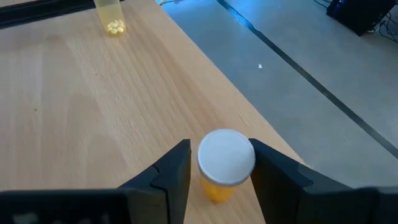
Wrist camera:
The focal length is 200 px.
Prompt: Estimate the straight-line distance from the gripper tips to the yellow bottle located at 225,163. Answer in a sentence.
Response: The gap from the gripper tips to the yellow bottle located at 225,163 is around 22 mm.

